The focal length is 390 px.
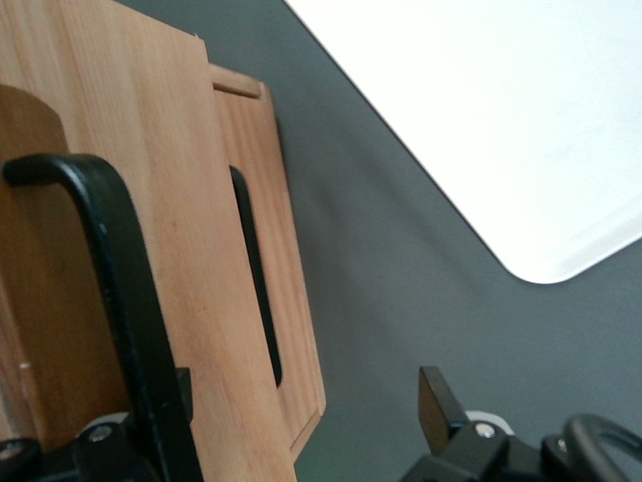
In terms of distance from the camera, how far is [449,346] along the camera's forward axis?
1.166 ft

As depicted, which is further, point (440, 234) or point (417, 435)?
point (417, 435)

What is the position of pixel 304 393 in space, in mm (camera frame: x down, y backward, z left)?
(148, -377, 21)

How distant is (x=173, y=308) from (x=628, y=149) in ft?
1.042

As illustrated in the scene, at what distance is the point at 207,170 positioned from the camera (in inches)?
7.67

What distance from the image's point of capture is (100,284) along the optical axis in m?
0.102

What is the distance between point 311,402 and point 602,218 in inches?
11.95

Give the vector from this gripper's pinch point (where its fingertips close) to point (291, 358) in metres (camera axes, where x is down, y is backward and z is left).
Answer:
(0.056, -0.203, 0.022)

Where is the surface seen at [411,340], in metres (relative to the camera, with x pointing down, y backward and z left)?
(0.095, -0.368, -0.082)

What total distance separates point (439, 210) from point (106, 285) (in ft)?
0.929

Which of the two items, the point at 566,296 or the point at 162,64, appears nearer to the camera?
the point at 162,64

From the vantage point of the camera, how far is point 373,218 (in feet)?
1.175

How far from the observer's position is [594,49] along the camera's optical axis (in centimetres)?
27.1

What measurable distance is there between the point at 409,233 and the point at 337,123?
120mm

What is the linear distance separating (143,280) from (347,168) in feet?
0.882

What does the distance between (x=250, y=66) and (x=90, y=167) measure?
306 millimetres

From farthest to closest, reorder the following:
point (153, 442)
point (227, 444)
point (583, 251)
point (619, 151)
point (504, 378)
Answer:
point (504, 378) → point (583, 251) → point (619, 151) → point (227, 444) → point (153, 442)

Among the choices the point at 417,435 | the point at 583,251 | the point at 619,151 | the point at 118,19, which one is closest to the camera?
the point at 118,19

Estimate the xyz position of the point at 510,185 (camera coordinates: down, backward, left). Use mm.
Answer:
(-45, -307, -147)

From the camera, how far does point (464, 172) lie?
31.8 cm

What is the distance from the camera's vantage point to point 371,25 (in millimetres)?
322

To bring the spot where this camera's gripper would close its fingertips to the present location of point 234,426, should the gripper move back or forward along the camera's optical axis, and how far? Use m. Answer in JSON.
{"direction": "forward", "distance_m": 0.030}

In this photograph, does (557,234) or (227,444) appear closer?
(227,444)

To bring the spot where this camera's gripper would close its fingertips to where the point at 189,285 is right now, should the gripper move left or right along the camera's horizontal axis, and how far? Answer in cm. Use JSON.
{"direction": "left", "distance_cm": 5.2}

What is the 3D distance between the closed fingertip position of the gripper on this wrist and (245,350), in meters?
0.057

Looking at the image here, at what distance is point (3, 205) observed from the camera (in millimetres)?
116

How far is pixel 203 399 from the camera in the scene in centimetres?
16.9
